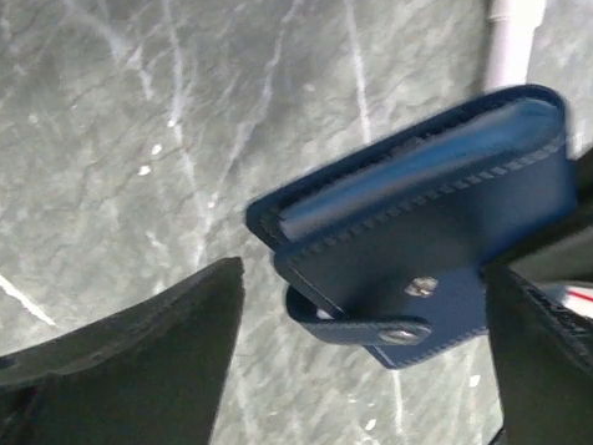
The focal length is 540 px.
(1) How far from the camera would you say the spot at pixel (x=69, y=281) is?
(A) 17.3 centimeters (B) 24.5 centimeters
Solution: B
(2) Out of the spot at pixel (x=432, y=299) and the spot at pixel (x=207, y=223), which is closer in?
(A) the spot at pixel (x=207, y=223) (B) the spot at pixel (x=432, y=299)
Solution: B
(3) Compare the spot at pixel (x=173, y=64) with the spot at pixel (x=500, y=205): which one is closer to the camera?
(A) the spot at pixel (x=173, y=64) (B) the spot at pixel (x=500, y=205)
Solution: B
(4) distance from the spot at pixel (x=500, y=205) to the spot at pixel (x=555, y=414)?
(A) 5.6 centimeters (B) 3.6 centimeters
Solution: A
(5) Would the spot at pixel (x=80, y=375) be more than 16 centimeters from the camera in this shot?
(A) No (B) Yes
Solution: A
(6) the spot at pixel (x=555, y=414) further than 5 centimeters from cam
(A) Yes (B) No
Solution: A
